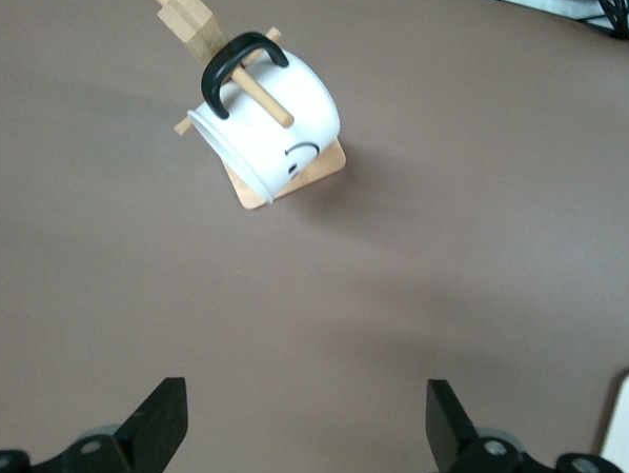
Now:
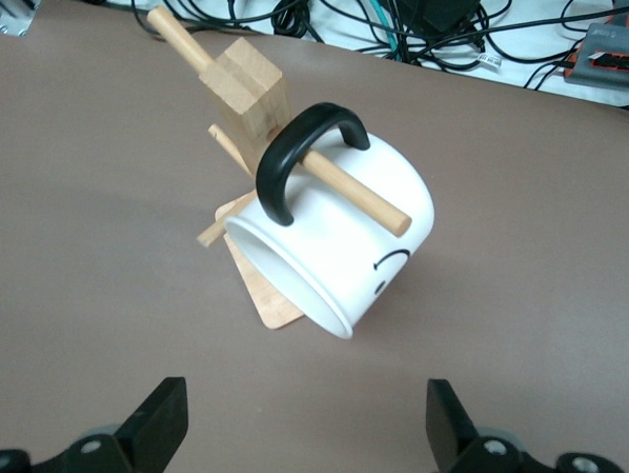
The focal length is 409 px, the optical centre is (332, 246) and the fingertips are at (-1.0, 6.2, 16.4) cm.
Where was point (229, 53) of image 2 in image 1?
out of view
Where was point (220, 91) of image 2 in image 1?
[171, 25]
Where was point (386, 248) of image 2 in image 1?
[295, 140]
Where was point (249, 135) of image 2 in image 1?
[197, 55]
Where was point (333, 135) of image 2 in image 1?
[263, 55]
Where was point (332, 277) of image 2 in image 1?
[256, 157]
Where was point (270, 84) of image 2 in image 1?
[204, 21]
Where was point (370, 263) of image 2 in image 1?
[282, 151]
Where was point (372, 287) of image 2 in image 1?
[285, 168]
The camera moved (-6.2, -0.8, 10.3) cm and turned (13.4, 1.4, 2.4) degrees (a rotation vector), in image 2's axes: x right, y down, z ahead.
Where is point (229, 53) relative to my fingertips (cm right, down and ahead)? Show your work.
In image 1: out of view, so can't triangulate
Estimated depth ≈ 16.2 cm
Right of the camera = (x - centre x) · depth / focal length = (229 - 332) · 16.2 / 409 = -4.1 cm
Down from the camera = (y - centre y) · depth / focal length = (53 - 246) · 16.2 / 409 = -7.6 cm
From the fingertips = (right, down, depth) - fingertips = (-4.1, -7.6, 16.2) - (-1.0, 6.2, 16.4) = (-3.1, -13.8, -0.2) cm
Between the fingers? no
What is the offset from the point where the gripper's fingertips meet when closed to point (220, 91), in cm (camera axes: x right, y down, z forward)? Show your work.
In image 1: (171, 25)
Lens distortion: small
With the camera's turn undone = (171, 25) rotated by (-13.4, -1.4, -2.4) degrees = (168, 141)
Disparity in x = 168 - 220 = -52 px
Pixels from centre = 168 - 332 = -164 px
Depth = (focal length · move right - pixels from centre · move ahead) / disparity = (409 · (-6.2) - (-164) · 10.3) / (-52) = (-2535.8 - (-1689.2)) / (-52) = -846.6 / (-52) = 16.3 cm
Right of the camera = (x - centre x) · depth / focal length = (220 - 332) · 16.3 / 409 = -4.5 cm
Down from the camera = (y - centre y) · depth / focal length = (91 - 246) · 16.3 / 409 = -6.2 cm
From the fingertips = (right, down, depth) - fingertips = (-4.5, -6.2, 16.3) - (-1.0, 6.2, 16.4) = (-3.5, -12.4, -0.1) cm
Between the fingers? no
